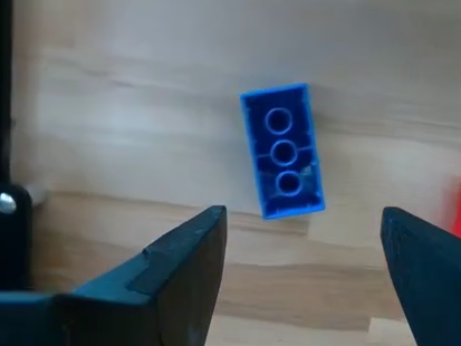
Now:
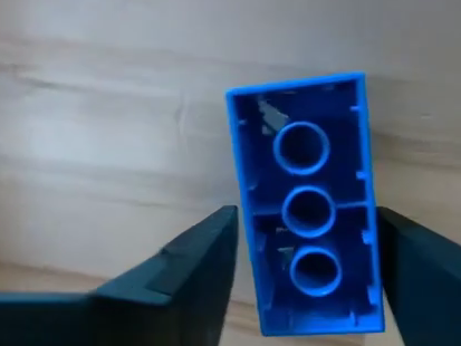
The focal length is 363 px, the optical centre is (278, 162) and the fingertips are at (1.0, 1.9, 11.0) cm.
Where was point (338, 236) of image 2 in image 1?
[299, 163]
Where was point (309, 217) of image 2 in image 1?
[284, 156]
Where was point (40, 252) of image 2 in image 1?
[115, 188]
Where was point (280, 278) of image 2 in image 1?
[271, 188]
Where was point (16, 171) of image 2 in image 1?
[100, 136]
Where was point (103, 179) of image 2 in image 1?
[160, 140]
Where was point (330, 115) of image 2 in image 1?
[292, 104]
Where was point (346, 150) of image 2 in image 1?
[300, 120]
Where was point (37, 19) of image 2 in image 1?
[121, 45]
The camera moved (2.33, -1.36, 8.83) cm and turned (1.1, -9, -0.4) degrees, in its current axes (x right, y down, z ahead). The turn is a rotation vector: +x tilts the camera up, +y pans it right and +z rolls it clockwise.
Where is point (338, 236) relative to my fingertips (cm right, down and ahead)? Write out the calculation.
Match in image 1: (299, 163)
Lens distortion: small
Without the rotation = (299, 163) rotated by (-1.1, 9, 0.4) degrees = (357, 170)
Shift in y = 170 − 236 = -66 px
Pixels from centre = 170 − 162 = 8 px
Depth = (focal length × move down − pixels from centre × move ahead) / shift = (363 × (-1.36) − 8 × 8.83) / (-66) = (-493.68 − 70.64) / (-66) = -564.32 / (-66) = 8.6 cm
Right of the camera = (x − centre x) × depth / focal length = (338 − 278) × 8.6 / 363 = 1.4 cm
Down from the camera = (y − centre y) × depth / focal length = (236 − 162) × 8.6 / 363 = 1.8 cm
From the fingertips = (right, down, depth) − fingertips = (1.4, 1.8, 8.6) − (1.0, 1.9, 11.0) = (0.4, -0.1, -2.4) cm
Would the fingertips close on that exact spot? yes
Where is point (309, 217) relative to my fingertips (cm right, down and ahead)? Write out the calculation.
Match in image 1: (284, 156)
Lens distortion: small
Without the rotation = (284, 156) rotated by (-1.1, 9, 0.4) degrees = (342, 163)
Shift in y = 163 − 217 = -54 px
Pixels from centre = 163 − 162 = 1 px
Depth = (focal length × move down − pixels from centre × move ahead) / shift = (363 × (-1.36) − 1 × 8.83) / (-54) = (-493.68 − 8.83) / (-54) = -502.51 / (-54) = 9.3 cm
Right of the camera = (x − centre x) × depth / focal length = (309 − 278) × 9.3 / 363 = 0.8 cm
Down from the camera = (y − centre y) × depth / focal length = (217 − 162) × 9.3 / 363 = 1.4 cm
From the fingertips = (right, down, depth) − fingertips = (0.8, 1.4, 9.3) − (1.0, 1.9, 11.0) = (-0.2, -0.5, -1.7) cm
Would the fingertips close on that exact spot? maybe
